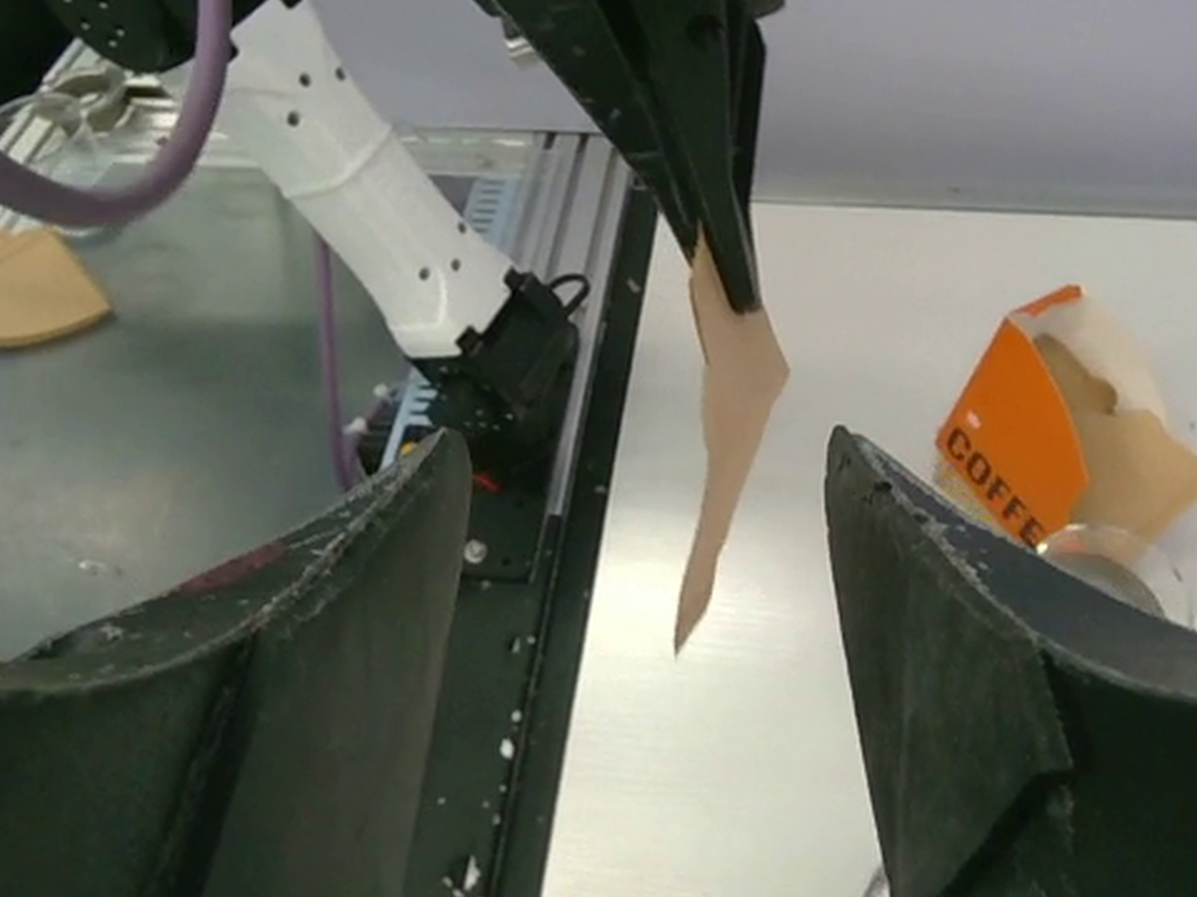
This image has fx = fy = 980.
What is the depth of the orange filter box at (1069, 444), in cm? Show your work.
Physical span ≈ 13.5 cm
Edges: (983, 358), (1158, 533)
Span in the image = √((1158 − 983)² + (533 − 358)²) = 247 px
Distance = focal length × physical span ÷ span in the image = 980 × 13.5 ÷ 247 = 53.6 cm
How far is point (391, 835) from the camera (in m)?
0.10
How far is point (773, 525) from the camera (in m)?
0.62
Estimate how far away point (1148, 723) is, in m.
0.05
